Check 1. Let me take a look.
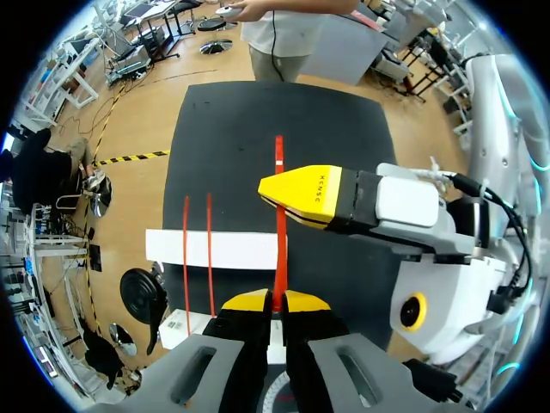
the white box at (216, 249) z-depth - 30.2 centimeters
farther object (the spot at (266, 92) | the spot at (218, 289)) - The spot at (266, 92)
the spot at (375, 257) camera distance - 45.3 centimeters
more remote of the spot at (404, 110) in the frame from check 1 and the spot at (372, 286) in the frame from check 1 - The spot at (404, 110) in the frame from check 1
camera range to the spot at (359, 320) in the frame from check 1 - 43.1 centimeters
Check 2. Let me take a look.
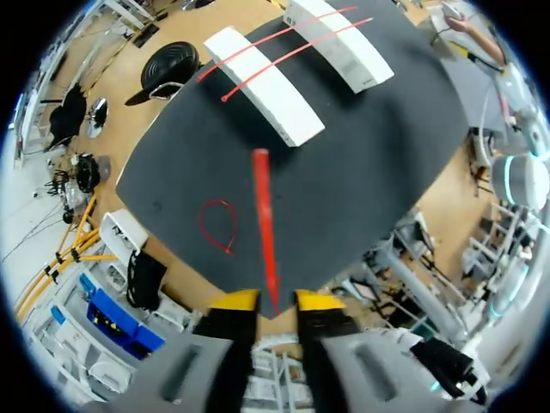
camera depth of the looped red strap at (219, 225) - 44.3 centimeters
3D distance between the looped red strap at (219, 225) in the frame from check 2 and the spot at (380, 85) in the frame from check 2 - 57.0 centimeters
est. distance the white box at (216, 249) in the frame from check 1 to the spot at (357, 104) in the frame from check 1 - 61.1 centimeters
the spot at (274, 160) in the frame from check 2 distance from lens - 40.0 centimeters
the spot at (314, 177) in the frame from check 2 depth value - 42.3 centimeters
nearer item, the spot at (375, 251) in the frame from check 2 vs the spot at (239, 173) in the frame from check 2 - The spot at (239, 173) in the frame from check 2
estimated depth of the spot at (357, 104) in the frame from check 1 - 50.2 centimeters
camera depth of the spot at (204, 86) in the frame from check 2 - 31.8 centimeters
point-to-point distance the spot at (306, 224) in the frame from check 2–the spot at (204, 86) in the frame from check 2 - 42.8 centimeters
